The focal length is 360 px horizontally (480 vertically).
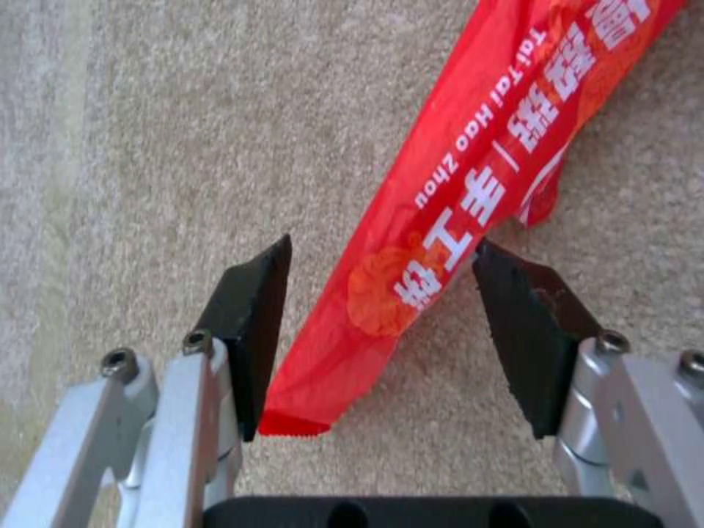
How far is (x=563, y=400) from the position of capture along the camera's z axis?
0.087 m

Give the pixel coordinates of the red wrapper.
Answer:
(470, 176)

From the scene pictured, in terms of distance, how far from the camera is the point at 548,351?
0.088 meters

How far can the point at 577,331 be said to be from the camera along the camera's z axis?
0.273 ft

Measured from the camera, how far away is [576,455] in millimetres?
85

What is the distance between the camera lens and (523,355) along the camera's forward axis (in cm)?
9.9
